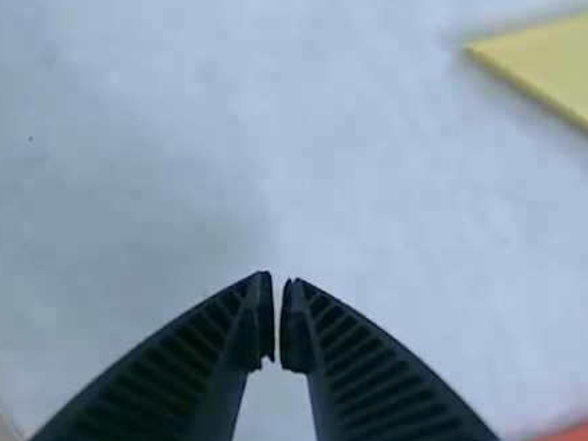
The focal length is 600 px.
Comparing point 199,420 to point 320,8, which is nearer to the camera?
point 199,420

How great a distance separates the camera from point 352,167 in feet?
0.44

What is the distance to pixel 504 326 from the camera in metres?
0.14

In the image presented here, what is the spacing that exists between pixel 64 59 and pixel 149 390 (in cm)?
7.6

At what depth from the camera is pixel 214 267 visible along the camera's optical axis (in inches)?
5.75

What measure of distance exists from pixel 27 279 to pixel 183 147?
0.176 feet

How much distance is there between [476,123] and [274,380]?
0.08 metres

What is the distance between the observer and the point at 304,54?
126 millimetres

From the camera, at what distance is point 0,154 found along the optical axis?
0.14 metres

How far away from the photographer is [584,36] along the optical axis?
11.5cm

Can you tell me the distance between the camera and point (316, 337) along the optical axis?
0.11 metres

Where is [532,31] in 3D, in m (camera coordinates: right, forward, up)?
(0.047, 0.116, 0.037)

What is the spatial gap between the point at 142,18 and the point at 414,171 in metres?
0.07

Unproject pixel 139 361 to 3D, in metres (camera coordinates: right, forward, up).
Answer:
(-0.025, 0.099, -0.023)

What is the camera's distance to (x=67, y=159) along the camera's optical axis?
0.455 feet

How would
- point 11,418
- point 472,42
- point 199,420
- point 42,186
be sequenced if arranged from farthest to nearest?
1. point 11,418
2. point 42,186
3. point 472,42
4. point 199,420

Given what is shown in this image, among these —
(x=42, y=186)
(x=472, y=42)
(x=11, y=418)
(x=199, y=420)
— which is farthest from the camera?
(x=11, y=418)

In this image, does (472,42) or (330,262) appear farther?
(330,262)

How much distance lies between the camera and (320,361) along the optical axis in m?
0.10

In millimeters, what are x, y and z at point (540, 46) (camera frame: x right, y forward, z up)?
(48, 116, 34)

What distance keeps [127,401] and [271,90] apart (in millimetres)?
70

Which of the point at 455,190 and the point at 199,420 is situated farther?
the point at 455,190

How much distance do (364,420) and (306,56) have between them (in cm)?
7.4
